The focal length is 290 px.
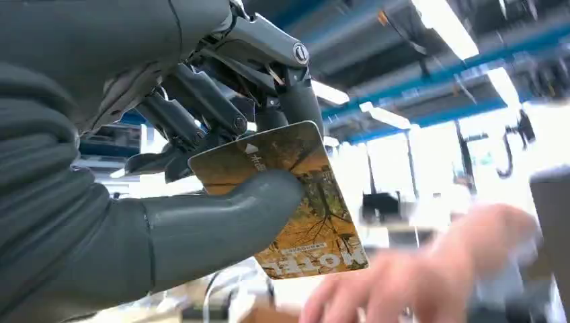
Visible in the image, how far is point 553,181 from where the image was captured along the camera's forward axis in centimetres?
22.0

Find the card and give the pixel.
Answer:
(320, 219)
